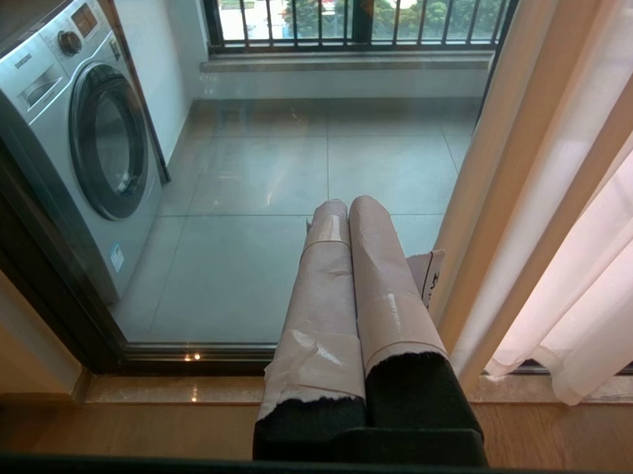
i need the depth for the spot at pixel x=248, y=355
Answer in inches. Close to 47.1 in.
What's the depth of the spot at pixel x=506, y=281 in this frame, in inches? The depth is 24.7 in.
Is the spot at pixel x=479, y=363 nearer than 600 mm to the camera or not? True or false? false
